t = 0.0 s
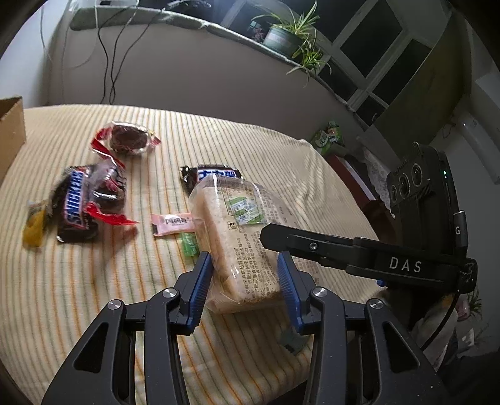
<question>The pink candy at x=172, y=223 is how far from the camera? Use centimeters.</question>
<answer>16.5</answer>
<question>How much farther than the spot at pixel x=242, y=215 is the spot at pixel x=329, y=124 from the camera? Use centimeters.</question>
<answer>70.7</answer>
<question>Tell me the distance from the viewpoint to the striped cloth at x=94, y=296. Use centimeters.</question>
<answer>9.3</answer>
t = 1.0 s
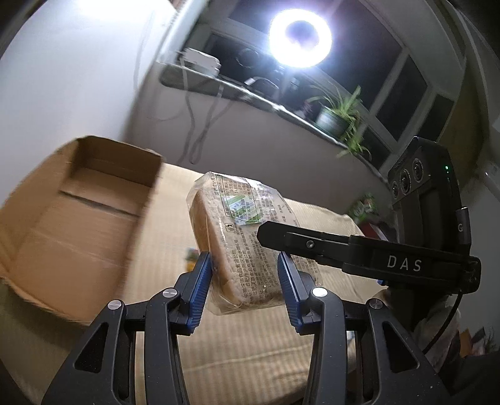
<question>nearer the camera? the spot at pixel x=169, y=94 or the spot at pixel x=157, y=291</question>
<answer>spot at pixel x=157, y=291</answer>
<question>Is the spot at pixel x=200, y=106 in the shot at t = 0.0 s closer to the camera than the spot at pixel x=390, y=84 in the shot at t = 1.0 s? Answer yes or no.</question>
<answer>Yes.</answer>
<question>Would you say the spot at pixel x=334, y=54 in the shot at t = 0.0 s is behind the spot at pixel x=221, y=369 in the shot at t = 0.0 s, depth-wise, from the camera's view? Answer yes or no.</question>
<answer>Yes.</answer>
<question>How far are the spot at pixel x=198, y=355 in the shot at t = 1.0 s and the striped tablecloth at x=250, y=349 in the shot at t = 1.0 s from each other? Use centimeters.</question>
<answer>6.0</answer>
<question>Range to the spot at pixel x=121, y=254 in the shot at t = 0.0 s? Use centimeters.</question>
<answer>12.5</answer>
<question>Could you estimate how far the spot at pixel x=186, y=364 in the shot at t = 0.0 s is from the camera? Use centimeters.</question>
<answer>9.6</answer>
